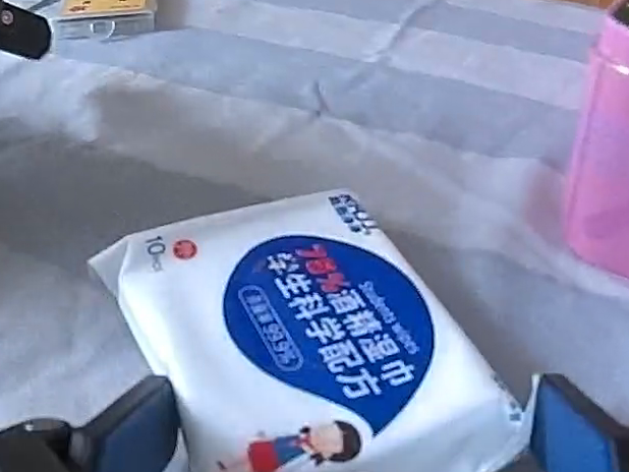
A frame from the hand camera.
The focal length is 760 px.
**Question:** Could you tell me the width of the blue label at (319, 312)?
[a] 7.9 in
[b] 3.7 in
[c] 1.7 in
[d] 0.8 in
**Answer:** [c] 1.7 in

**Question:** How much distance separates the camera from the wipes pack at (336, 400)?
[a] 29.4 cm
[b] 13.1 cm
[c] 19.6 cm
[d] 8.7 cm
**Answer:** [b] 13.1 cm

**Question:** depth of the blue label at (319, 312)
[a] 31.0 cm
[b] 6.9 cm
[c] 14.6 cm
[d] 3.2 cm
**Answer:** [c] 14.6 cm

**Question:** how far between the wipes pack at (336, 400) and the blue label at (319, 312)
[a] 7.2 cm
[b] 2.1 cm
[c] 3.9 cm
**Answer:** [b] 2.1 cm

